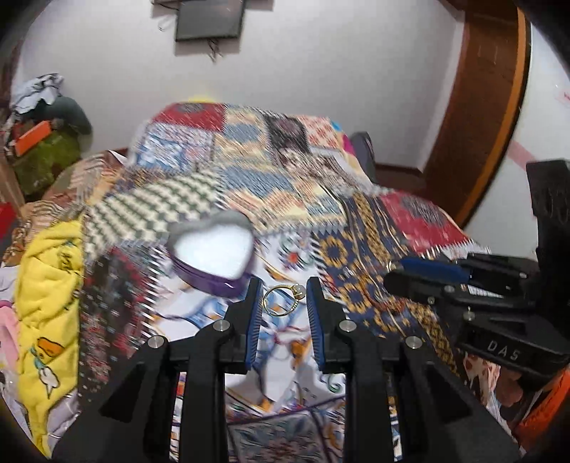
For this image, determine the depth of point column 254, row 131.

approx. 65.2 cm

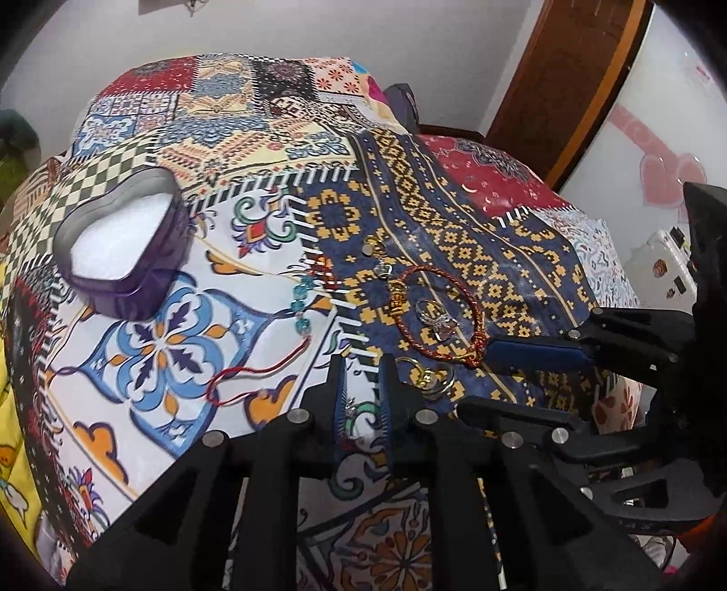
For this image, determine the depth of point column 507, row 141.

approx. 159.2 cm

